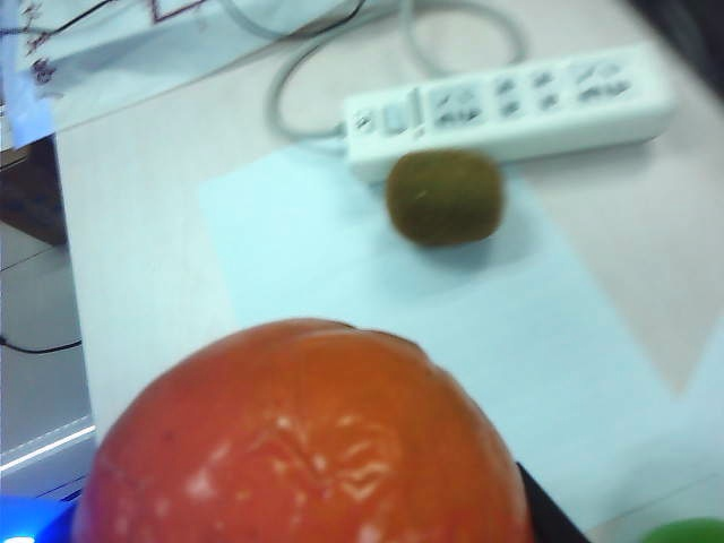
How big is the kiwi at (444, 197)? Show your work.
Physical size: about 6.6 cm
Opposite edges: (387, 200), (502, 194)
Size in the image = sqrt((502 - 387)^2 + (200 - 194)^2) = 115 px
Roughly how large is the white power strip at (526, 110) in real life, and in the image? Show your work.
Physical size: about 19.5 cm
Opposite edges: (347, 138), (670, 88)
Size in the image = sqrt((670 - 347)^2 + (138 - 88)^2) = 327 px
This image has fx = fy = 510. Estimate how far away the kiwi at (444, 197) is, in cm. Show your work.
Depth = focal length * physical size / size in the image = 510 * 6.6 / 115 = 29.3 cm
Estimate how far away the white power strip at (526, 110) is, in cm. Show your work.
Depth = focal length * physical size / size in the image = 510 * 19.5 / 327 = 30.4 cm
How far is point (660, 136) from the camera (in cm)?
33.0
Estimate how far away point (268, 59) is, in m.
0.424
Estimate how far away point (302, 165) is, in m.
0.376
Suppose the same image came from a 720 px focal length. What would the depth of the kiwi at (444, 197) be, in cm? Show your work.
Depth = focal length * physical size / size in the image = 720 * 6.6 / 115 = 41.3 cm
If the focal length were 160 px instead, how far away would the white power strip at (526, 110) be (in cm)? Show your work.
Depth = focal length * physical size / size in the image = 160 * 19.5 / 327 = 9.5 cm
